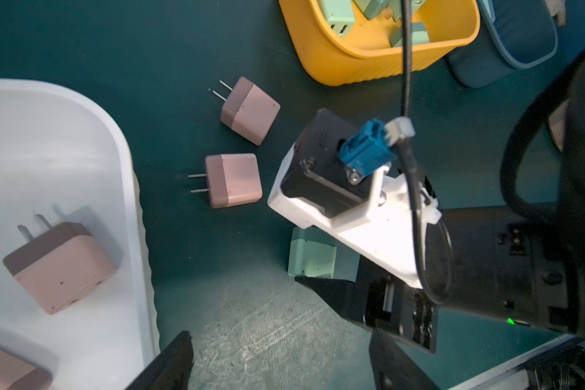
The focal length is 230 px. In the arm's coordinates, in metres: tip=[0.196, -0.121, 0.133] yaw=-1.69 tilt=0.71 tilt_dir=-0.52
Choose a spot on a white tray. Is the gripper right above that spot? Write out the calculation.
White tray: pixel (47, 161)
Going straight down, the gripper lands at: (239, 281)
Gap right in the picture ≈ -0.149 m
Gap up in the picture ≈ 0.091 m
Picture right, in the arm's axes = (cos(yaw), sin(yaw)) = (cos(-1.69), sin(-1.69)) = (-0.119, -0.993)
Picture up, in the arm's axes = (-sin(yaw), cos(yaw)) = (0.993, -0.119)
Move = gap right × picture right + gap up × picture up = -0.149 × (-0.119, -0.993) + 0.091 × (0.993, -0.119) = (0.108, 0.137) m
Goal = tip + move = (0.196, -0.121) + (0.108, 0.137) = (0.304, 0.016) m
Distance to move = √(0.108² + 0.137²) = 0.174 m
Lined up (within 0.02 m)? 0.174 ≥ 0.02, so no
